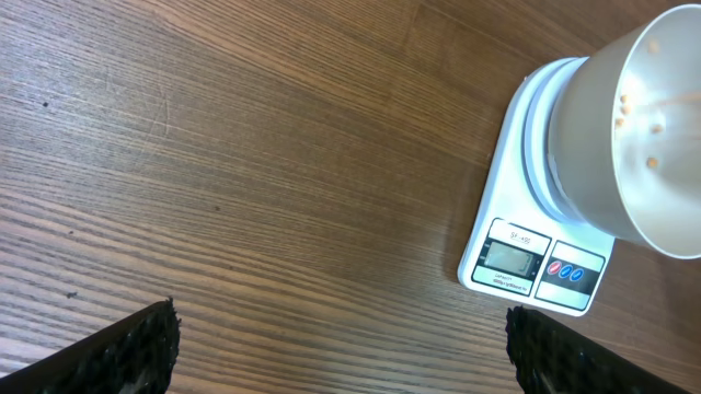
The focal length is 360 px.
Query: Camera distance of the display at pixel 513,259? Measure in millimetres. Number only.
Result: 294
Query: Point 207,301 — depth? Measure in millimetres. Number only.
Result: 232
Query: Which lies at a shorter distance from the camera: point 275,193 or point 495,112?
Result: point 275,193
